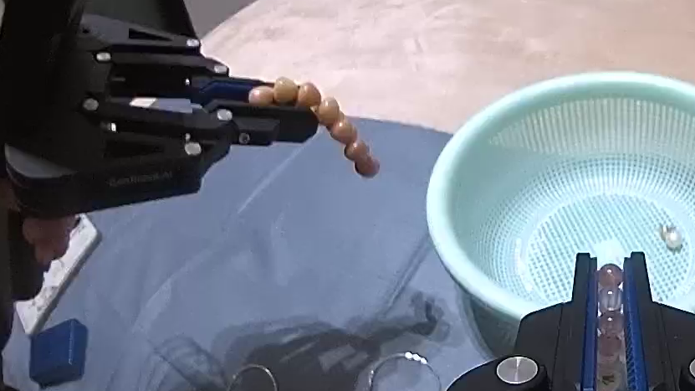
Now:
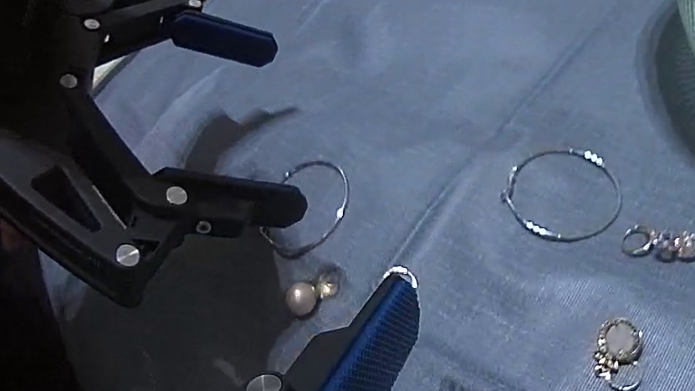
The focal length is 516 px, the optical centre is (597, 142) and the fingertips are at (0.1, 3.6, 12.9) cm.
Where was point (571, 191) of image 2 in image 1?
[408, 384]
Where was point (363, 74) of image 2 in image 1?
[274, 285]
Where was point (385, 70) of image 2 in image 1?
[288, 283]
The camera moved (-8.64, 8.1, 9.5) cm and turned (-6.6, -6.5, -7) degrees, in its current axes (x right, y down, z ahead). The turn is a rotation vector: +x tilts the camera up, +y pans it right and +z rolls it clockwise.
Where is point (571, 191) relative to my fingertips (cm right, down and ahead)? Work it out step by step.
Match in image 1: (408, 384)
Lens distortion: too large to triangulate
Depth ≈ 20.0 cm
Right of the camera = (x − centre x) × depth ÷ focal length = (571 − 597) × 20.0 ÷ 516 = -1.0 cm
Down from the camera = (y − centre y) × depth ÷ focal length = (191 − 142) × 20.0 ÷ 516 = 1.9 cm
Offset = (right, down, depth) − fingertips = (-1.0, 1.9, 20.0) − (0.1, 3.6, 12.9) = (-1.1, -1.7, 7.1) cm
Is that point where the fingertips would close? no
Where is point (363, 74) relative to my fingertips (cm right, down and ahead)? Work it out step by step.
Match in image 1: (274, 285)
Lens distortion: too large to triangulate
Depth ≈ 26.1 cm
Right of the camera ≈ -12.9 cm
Down from the camera ≈ -3.8 cm
Offset = (right, down, depth) − fingertips = (-12.9, -3.8, 26.1) − (0.1, 3.6, 12.9) = (-13.0, -7.4, 13.2) cm
Is that point where the fingertips would close? no
